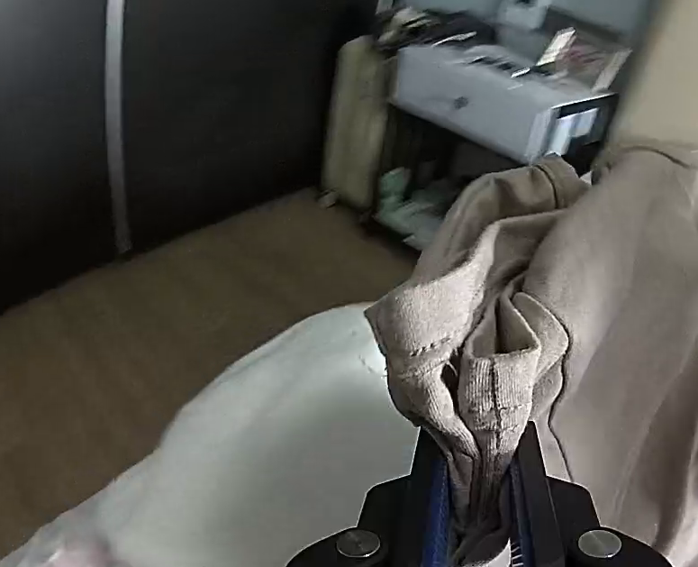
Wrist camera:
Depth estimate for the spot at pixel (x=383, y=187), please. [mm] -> 1629
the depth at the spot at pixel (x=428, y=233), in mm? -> 1574
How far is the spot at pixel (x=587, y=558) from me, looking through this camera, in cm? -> 6.7
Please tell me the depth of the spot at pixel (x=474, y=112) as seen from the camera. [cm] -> 125.6
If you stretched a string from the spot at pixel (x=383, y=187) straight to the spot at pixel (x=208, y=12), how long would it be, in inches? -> 28.5
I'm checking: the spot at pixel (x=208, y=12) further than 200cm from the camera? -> no
